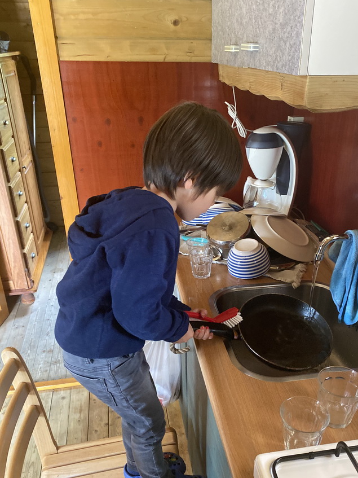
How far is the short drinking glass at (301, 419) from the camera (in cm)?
79.3
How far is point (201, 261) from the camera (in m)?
1.316
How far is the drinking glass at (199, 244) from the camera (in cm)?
147.5
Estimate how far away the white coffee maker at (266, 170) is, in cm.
151.8
